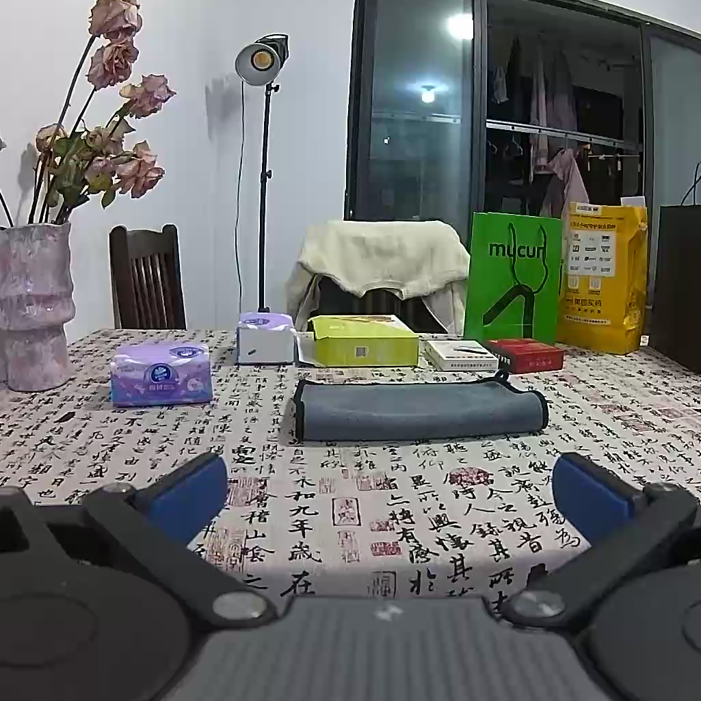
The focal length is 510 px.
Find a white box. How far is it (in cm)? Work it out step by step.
Position in the image: (266, 339)
Edges: (237, 338), (296, 339)
Apparent span = sqrt((296 - 237)^2 + (339 - 338)^2) = 59 px
Actual span: about 9.9 cm
Depth = focal length * actual span / apparent span = 510 * 9.9 / 59 = 85.6 cm
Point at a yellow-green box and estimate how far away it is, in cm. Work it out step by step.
Position in the image: (364, 341)
Edges: (313, 341), (418, 341)
Apparent span = 418 - 313 = 105 px
Actual span: about 17.3 cm
Depth = focal length * actual span / apparent span = 510 * 17.3 / 105 = 84.0 cm
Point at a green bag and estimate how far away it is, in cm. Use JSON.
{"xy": [514, 280], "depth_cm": 98.4}
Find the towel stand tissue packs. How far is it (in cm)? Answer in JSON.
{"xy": [162, 375], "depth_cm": 59.9}
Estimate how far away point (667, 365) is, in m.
0.912
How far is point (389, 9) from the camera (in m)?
2.242
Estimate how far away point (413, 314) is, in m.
1.856
